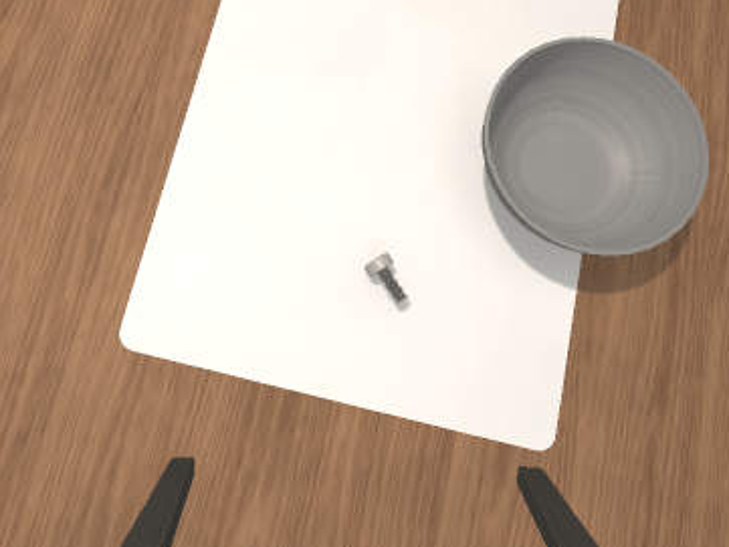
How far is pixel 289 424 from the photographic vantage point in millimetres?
370

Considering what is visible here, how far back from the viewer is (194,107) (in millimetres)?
396

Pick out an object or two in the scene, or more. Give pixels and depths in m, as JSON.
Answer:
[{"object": "bolt", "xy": [386, 275], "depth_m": 0.385}, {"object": "bowl", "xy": [594, 146], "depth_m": 0.438}]

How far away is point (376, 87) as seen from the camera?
0.422 metres

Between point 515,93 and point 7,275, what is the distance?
1.204ft

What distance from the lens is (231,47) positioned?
1.339ft

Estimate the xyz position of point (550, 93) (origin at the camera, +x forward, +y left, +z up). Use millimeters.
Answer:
(427, -131, 130)

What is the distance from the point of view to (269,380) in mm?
373

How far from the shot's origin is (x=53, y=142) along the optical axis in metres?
0.374

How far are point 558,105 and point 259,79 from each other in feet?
0.717

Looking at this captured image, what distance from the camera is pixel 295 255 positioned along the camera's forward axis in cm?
39.0

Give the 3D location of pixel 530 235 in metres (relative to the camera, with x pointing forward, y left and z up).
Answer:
(0.422, -0.115, 0.028)

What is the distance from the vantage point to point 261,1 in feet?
1.373
